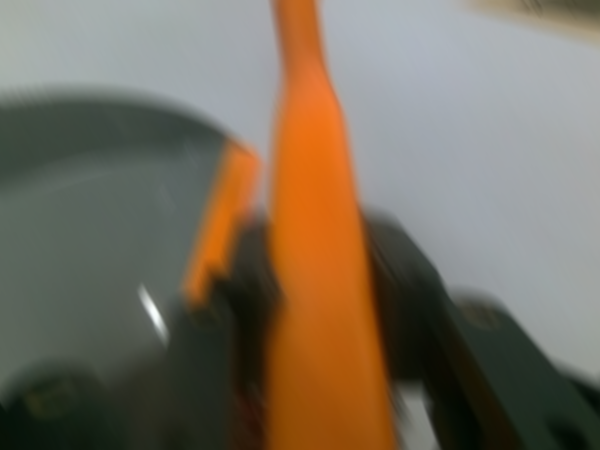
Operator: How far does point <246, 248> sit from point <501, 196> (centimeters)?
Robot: ~15.4 centimeters.
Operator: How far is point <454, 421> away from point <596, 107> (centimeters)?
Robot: ~26.5 centimeters.
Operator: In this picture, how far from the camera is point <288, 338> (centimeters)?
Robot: ~7.4 centimeters.
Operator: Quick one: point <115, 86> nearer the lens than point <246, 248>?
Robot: No.
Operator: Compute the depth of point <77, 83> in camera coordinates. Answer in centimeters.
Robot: ~24.4 centimeters.
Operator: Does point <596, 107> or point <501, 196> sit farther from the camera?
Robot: Point <596, 107>.
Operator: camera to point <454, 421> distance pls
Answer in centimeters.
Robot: ~6.3 centimeters.
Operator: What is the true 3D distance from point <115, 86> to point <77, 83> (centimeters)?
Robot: ~2.5 centimeters.
